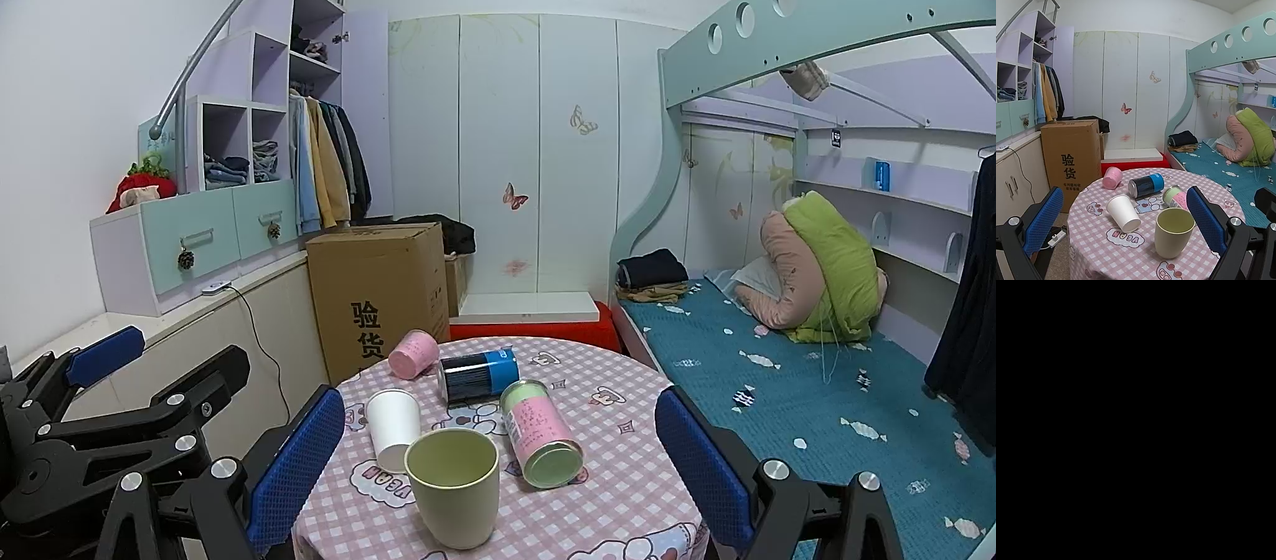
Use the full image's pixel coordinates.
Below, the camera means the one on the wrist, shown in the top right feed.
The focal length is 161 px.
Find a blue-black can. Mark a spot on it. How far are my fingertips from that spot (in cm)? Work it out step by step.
Where the fingertips would meet: at (1124, 184), depth ~ 13.1 cm
Blue-black can: at (1145, 185), depth ~ 51.0 cm
Forward = object depth - fingertip depth = 51.0 - 13.1 = 37.9 cm
Right of the fingertips ~ 6.8 cm
Down from the fingertips ~ 10.4 cm
Distance = sqrt(forward**2 + right**2 + down**2) = sqrt(37.9**2 + 6.8**2 + 10.4**2) = 39.9 cm
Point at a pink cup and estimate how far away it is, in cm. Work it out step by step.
Position in the image: (1112, 177)
Edge pixels: (1108, 189), (1116, 167)
Apparent size = sqrt((1116 - 1108)**2 + (189 - 167)**2) = 23 px
Actual size ~ 8.9 cm
Depth = focal length * actual size / apparent size = 161 * 8.9 / 23 = 62.3 cm
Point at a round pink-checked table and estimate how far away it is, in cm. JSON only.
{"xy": [1125, 267], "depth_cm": 26.6}
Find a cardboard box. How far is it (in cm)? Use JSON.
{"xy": [1072, 162], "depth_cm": 123.6}
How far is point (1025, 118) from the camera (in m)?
1.096
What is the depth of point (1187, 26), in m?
1.617
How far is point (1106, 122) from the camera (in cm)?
175.0
